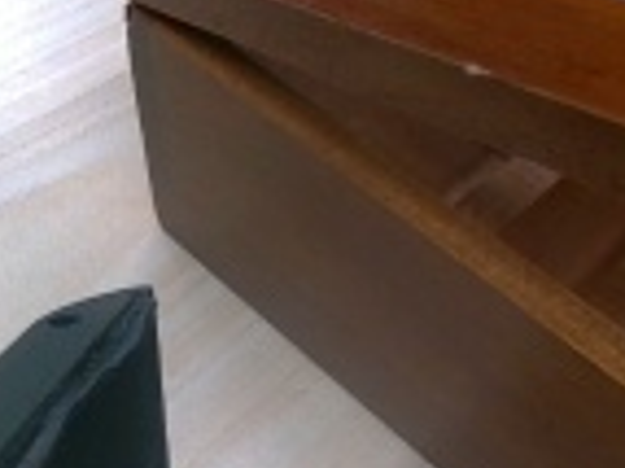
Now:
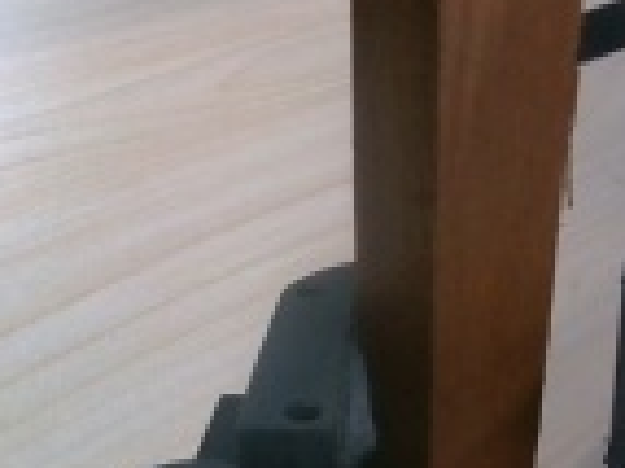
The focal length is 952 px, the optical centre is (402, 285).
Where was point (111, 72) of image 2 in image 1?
out of view
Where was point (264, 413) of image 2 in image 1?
on the gripper
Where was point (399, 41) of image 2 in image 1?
on the gripper
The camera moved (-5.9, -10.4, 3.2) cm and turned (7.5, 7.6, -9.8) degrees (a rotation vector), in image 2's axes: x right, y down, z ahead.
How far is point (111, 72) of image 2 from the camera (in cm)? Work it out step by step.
Match in image 1: out of view, so can't triangulate
Depth ≈ 28.4 cm
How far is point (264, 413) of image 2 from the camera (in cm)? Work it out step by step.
Match in image 1: it moves with the camera, so can't triangulate
Depth ≈ 7.5 cm
